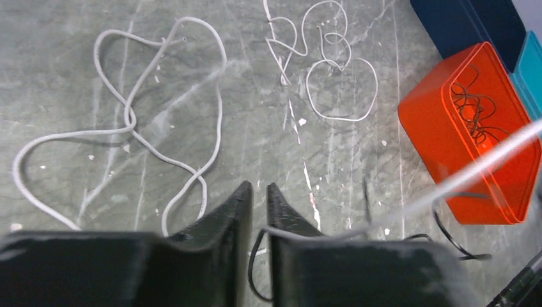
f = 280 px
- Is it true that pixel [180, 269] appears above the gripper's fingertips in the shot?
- No.
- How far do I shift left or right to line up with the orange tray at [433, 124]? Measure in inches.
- Right by 7.3 in.
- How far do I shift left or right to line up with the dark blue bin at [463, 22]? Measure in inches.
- Right by 10.7 in.
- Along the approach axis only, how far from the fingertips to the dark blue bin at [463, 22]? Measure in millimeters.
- 304 mm.
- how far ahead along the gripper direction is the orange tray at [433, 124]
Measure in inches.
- 5.4 in.
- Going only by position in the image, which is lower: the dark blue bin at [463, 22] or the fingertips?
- The fingertips.
